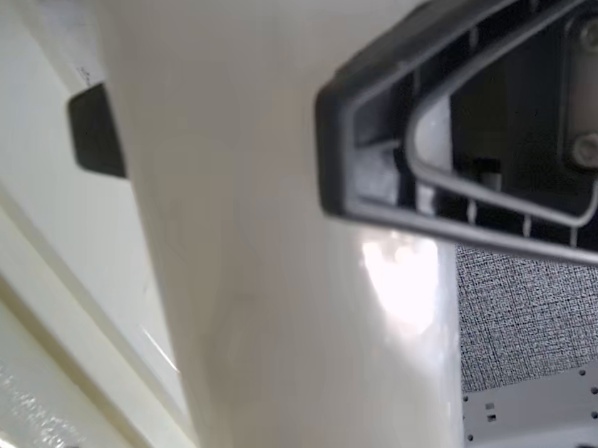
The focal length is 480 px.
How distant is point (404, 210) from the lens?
0.223ft

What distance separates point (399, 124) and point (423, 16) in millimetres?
19

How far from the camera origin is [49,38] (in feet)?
0.826

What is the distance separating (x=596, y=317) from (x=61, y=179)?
759 mm

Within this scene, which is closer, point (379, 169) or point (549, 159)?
point (379, 169)

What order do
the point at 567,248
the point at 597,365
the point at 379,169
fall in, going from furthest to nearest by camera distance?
the point at 597,365 → the point at 567,248 → the point at 379,169

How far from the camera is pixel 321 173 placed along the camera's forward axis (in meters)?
0.061

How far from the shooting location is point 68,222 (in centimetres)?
23.1

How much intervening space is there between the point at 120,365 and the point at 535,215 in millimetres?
216

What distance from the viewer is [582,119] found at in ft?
0.310

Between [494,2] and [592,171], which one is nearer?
[494,2]

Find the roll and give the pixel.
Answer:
(282, 318)

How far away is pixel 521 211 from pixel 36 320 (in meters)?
0.203

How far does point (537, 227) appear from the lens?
91mm

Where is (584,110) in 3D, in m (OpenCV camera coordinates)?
(0.058, -0.022, 0.094)

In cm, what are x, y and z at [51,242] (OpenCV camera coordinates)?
(-11.1, 0.7, 22.0)

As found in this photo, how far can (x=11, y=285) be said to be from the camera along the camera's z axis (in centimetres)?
20.5

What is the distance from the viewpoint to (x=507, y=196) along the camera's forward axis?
0.080 meters
